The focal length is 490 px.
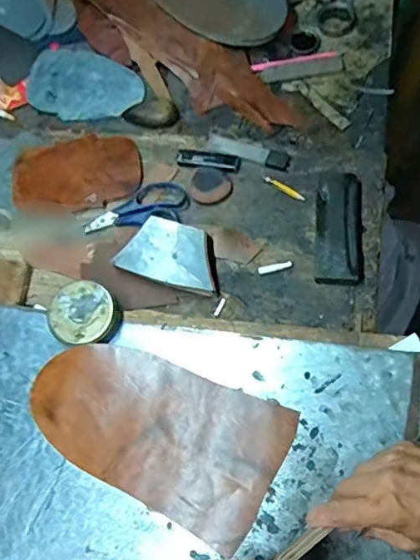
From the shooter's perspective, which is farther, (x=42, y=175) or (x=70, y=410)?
(x=42, y=175)

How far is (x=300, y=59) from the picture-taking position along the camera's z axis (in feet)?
2.532

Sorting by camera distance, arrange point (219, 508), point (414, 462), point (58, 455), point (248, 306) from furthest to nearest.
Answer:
point (248, 306) → point (58, 455) → point (219, 508) → point (414, 462)

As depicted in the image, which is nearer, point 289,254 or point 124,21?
point 289,254

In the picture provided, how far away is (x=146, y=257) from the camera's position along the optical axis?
61.9cm

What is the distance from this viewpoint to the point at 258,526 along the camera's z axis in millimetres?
459

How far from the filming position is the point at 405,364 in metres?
0.489

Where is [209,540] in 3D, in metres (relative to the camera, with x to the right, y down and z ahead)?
(-0.002, 0.264, 0.463)

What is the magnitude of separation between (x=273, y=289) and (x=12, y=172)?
1.267 feet

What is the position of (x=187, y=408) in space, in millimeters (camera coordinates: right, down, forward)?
(-24, 144, 531)

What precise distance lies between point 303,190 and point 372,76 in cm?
21.9

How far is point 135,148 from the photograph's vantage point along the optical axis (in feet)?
2.352

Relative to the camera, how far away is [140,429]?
530 millimetres

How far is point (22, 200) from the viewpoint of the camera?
2.329ft

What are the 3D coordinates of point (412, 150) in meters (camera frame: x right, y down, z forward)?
(0.645, -0.396, 1.578)

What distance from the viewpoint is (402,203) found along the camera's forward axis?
62.47 inches

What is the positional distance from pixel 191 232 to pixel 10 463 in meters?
0.330

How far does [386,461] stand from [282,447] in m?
0.145

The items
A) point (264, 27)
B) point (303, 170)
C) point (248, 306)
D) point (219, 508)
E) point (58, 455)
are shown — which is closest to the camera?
point (219, 508)

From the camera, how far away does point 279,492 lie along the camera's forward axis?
1.539 ft

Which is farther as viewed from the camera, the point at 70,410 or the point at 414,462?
the point at 70,410

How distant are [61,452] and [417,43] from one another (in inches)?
58.29

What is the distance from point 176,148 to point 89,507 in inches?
18.45
